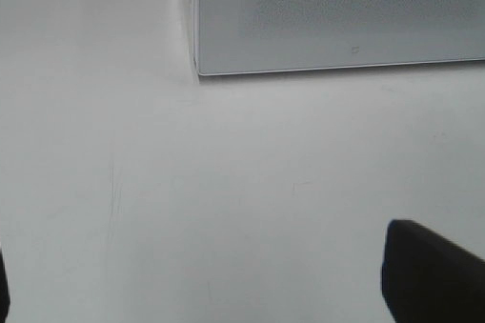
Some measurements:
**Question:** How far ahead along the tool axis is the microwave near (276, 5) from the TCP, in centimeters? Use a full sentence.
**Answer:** For the fingertips to be even with the microwave near (276, 5), the arm must advance 37.8 cm.

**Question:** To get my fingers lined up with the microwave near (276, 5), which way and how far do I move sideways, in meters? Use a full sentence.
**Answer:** Compared with the fingertips, the microwave near (276, 5) sits off to the side by 0.083 m right.

